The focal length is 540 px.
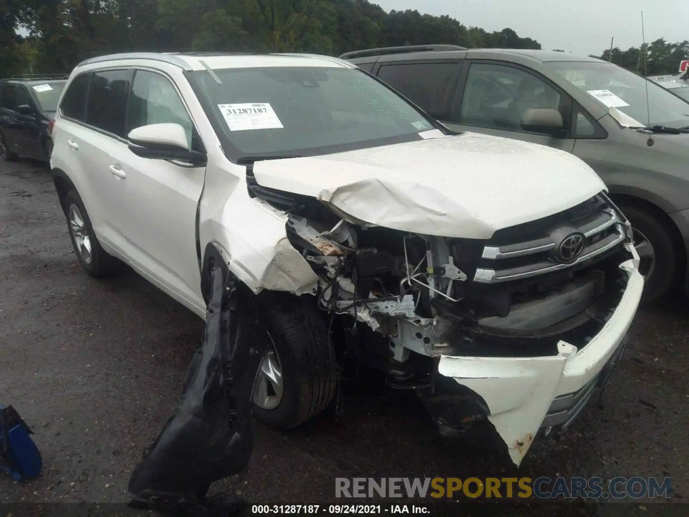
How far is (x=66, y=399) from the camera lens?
309cm

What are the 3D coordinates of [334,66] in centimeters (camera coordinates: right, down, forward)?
(-7, -132, 371)

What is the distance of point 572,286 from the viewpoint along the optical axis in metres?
2.39

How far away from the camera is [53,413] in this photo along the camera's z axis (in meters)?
2.97

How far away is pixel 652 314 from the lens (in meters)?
3.82

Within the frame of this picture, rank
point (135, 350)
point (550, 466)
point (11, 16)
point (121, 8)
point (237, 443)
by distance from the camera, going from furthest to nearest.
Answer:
point (121, 8)
point (11, 16)
point (135, 350)
point (550, 466)
point (237, 443)

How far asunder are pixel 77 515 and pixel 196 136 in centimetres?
186

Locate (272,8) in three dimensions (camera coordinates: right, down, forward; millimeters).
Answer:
(-3581, -12359, 26734)

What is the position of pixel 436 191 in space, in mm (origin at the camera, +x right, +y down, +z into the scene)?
(357, -258, 2094)

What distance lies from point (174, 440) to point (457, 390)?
3.37 ft

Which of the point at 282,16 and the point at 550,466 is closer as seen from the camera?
the point at 550,466

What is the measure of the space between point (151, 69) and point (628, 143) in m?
3.21

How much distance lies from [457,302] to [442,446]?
3.01 ft

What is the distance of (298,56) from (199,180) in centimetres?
140

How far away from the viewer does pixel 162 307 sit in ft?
13.7

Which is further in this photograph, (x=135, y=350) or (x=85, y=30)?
(x=85, y=30)

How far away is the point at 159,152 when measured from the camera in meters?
2.78

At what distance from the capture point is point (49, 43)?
79.5ft

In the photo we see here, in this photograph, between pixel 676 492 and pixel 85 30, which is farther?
pixel 85 30

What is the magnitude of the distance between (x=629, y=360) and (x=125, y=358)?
316 cm

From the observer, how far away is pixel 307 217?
7.88 ft

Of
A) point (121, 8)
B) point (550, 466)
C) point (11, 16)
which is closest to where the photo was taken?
point (550, 466)

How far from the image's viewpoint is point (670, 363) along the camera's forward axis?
3250mm
